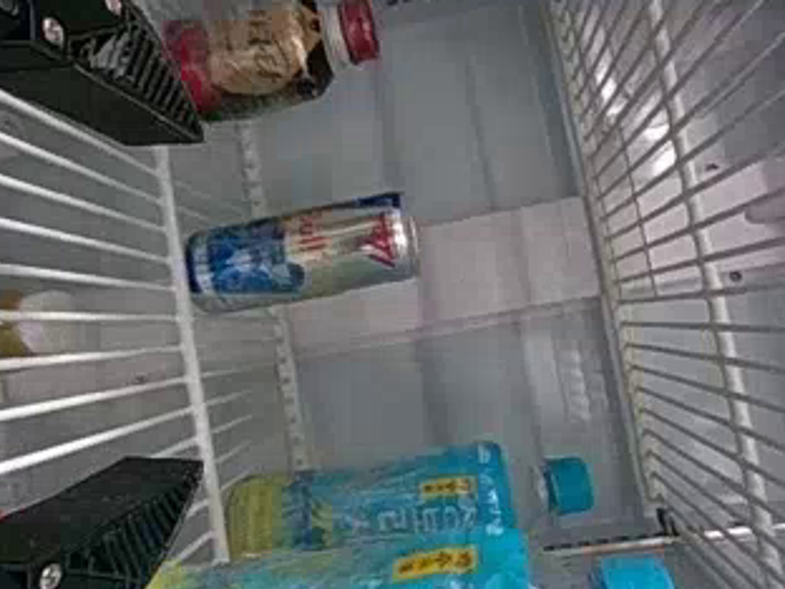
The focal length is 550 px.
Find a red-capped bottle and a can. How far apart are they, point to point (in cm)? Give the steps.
Red-capped bottle: pixel (262, 54), depth ≈ 32.5 cm
Can: pixel (298, 250), depth ≈ 30.3 cm
Gap in the image plane ≈ 12.2 cm
Depth gap = 32.5 - 30.3 = 2.2 cm
Total distance = √(gap in the image plane² + depth gap²) = √(12.2² + 2.2²) = 12.4 cm
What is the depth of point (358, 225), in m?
0.300
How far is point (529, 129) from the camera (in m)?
0.474
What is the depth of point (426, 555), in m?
0.189
